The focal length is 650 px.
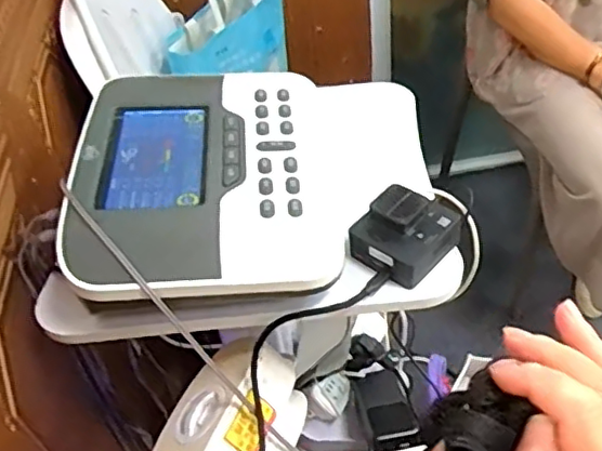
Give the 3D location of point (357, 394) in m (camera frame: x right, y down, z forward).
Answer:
(0.074, 0.220, 0.842)

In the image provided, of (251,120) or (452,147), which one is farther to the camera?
(452,147)

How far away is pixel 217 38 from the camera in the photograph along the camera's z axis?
1.109 m

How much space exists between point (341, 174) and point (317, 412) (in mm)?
369

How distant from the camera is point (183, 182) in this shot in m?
0.595

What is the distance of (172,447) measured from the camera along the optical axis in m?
0.583

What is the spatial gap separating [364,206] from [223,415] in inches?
8.76

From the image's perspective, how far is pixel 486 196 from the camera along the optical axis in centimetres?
165.2

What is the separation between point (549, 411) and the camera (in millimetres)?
240

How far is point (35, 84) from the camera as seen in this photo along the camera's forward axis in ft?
2.685

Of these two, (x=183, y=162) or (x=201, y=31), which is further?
(x=201, y=31)

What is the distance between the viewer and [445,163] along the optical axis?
1.611m

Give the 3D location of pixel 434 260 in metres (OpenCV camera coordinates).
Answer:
(0.116, 0.030, 0.558)

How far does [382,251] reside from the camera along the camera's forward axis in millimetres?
549

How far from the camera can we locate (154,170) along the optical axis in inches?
24.08

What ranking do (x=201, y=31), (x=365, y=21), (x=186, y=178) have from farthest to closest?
(x=365, y=21), (x=201, y=31), (x=186, y=178)

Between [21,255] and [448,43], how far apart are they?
3.756 feet

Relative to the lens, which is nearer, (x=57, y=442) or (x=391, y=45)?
(x=57, y=442)

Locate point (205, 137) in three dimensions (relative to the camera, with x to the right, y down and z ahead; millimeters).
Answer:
(-92, -85, 637)

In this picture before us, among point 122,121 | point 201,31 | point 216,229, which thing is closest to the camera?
point 216,229

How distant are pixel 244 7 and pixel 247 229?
75.4 cm

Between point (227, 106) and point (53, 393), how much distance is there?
13.40 inches

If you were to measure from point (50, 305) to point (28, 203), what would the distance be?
0.173 metres
